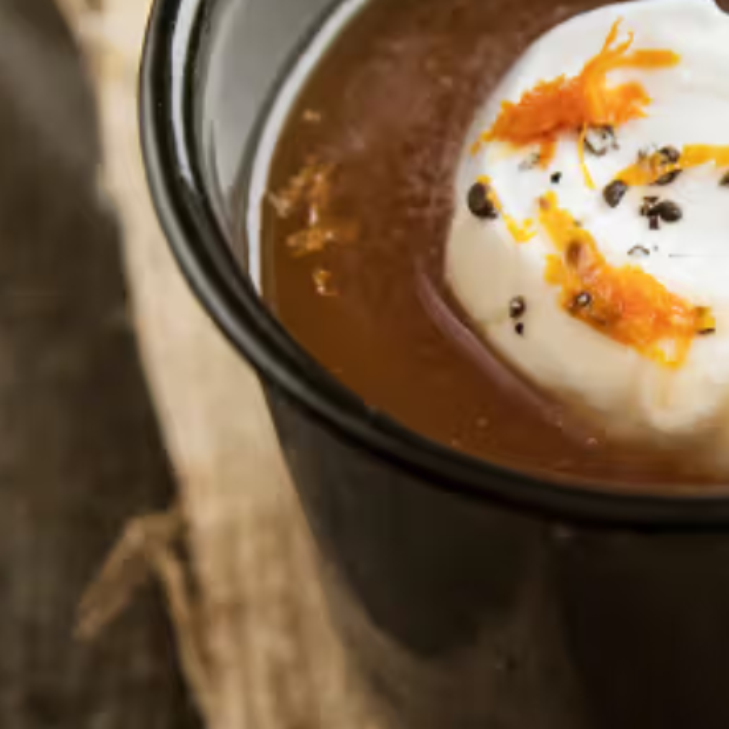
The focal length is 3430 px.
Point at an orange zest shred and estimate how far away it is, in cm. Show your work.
Position in the image: (578, 97)
Edges: (478, 147), (673, 51)
Apparent size = √((673 - 478)² + (147 - 51)²) = 217 px
Actual size ≈ 1.6 cm
Distance from the camera = focal length × actual size / apparent size = 3430 × 1.6 / 217 = 25.3 cm
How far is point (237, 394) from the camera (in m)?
0.298
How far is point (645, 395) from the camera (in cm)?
23.6
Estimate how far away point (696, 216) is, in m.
0.243
